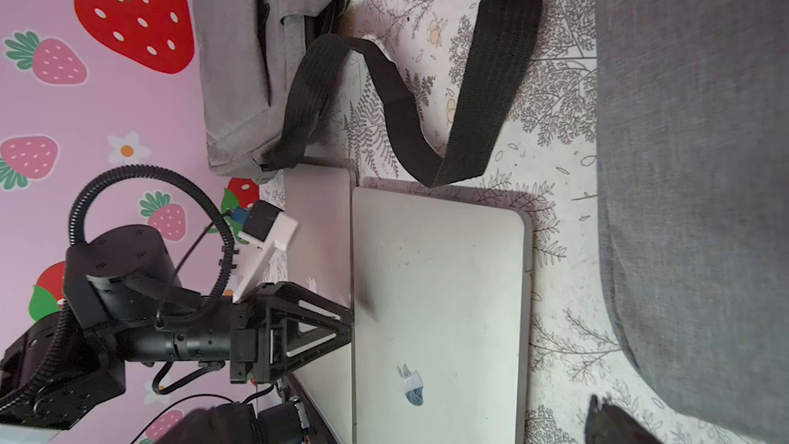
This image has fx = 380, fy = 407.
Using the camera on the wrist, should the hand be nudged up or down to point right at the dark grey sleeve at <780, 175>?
up

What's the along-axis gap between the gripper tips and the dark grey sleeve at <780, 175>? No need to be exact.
approximately 0.05 metres

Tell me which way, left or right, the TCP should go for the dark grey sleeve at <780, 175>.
right

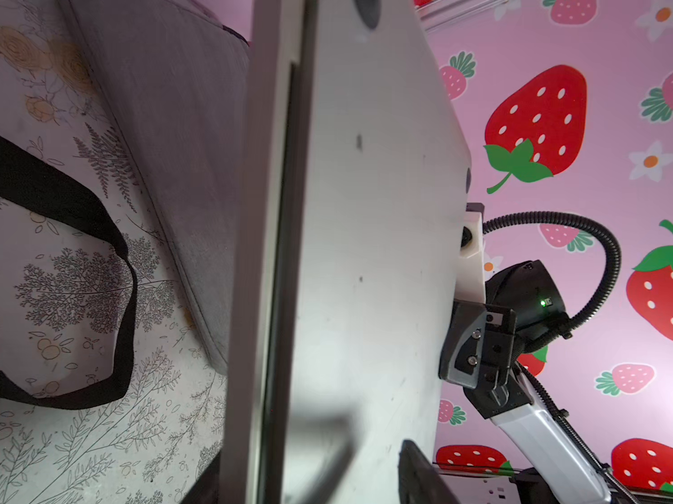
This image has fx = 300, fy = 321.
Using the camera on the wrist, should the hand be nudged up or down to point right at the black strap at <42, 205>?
up

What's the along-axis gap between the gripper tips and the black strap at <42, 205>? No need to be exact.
approximately 0.16 metres

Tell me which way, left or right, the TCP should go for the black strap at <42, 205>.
left

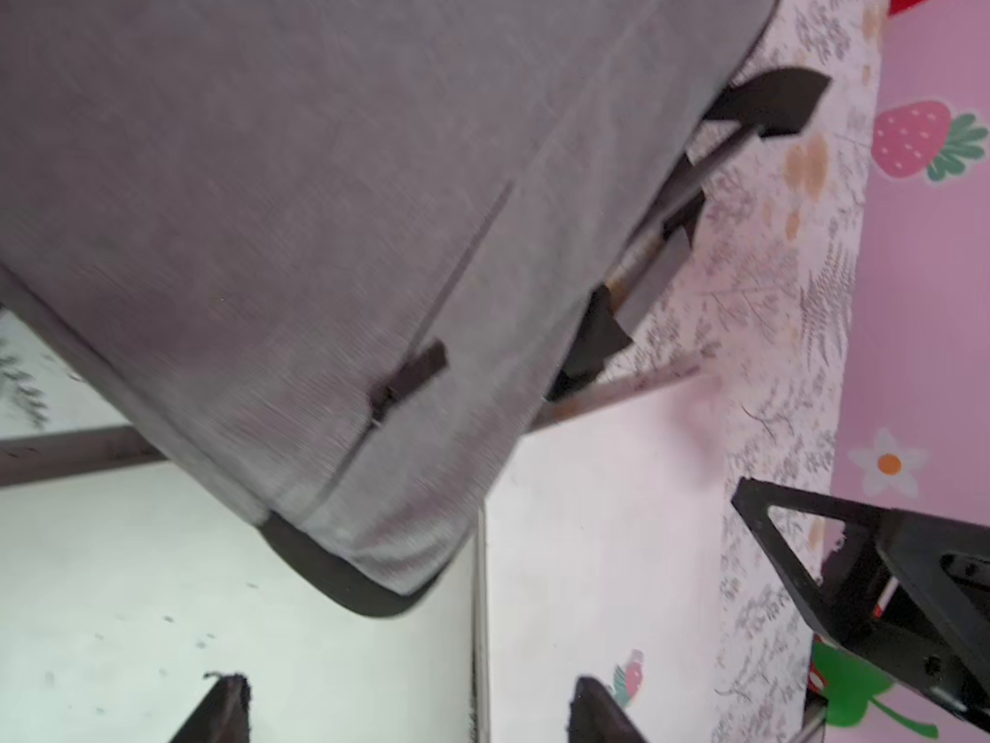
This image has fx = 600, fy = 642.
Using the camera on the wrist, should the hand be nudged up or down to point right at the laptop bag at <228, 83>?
up

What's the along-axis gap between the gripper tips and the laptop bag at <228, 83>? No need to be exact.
approximately 0.08 metres

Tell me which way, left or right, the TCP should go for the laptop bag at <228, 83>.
left

